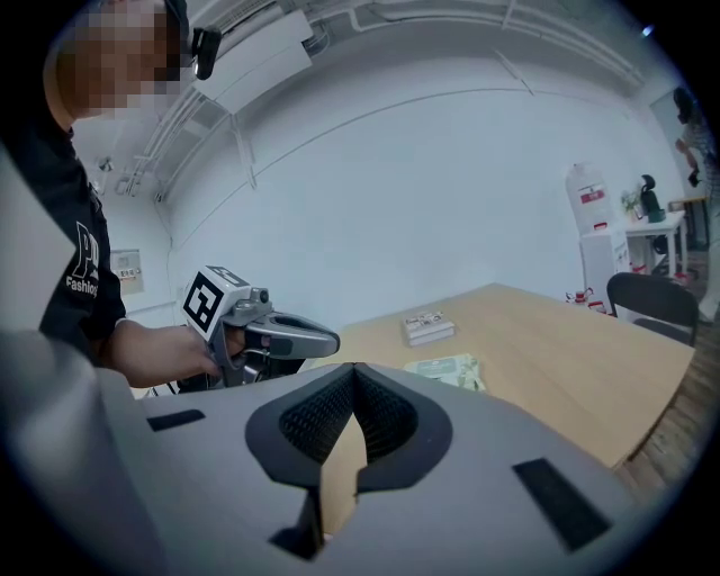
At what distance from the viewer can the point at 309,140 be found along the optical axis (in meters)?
1.07

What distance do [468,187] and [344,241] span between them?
88.5cm

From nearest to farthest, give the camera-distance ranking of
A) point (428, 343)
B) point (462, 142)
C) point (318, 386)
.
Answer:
1. point (318, 386)
2. point (428, 343)
3. point (462, 142)

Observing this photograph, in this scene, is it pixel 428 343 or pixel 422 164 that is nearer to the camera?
pixel 428 343

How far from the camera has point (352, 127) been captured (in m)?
0.99

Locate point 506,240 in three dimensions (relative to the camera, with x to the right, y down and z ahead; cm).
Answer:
(95.7, -27.5, 86.7)

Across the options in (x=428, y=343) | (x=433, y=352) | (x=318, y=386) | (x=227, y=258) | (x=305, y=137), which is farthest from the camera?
(x=227, y=258)

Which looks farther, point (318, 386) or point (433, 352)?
point (433, 352)

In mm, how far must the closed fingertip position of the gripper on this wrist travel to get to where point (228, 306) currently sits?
143

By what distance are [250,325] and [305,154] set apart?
1.42 metres

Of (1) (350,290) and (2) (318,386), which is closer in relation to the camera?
(2) (318,386)

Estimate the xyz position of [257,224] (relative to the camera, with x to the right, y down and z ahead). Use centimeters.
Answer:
(-83.4, -48.7, 125.2)

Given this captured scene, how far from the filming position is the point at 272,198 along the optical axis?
1194 millimetres

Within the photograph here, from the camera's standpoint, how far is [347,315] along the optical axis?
115.8 cm

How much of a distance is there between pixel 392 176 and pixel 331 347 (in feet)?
3.73

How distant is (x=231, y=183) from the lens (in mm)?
1285

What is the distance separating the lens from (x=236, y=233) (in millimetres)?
1315

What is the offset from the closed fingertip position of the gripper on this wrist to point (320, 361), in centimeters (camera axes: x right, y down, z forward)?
(-15.9, 29.5, 59.5)

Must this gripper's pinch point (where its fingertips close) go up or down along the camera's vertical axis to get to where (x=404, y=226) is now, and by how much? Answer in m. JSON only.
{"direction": "up", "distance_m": 0.404}

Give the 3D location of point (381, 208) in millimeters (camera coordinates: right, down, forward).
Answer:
(155, -474, 1024)

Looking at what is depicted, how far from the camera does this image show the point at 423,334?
0.57 meters

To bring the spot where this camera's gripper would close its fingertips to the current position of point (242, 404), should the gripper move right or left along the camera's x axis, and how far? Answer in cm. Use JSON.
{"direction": "left", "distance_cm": 3.9}

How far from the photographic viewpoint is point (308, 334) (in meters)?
0.18

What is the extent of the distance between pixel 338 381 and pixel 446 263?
1061mm

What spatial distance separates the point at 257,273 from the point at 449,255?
1448mm

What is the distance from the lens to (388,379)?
8.7cm

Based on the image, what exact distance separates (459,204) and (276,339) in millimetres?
1179
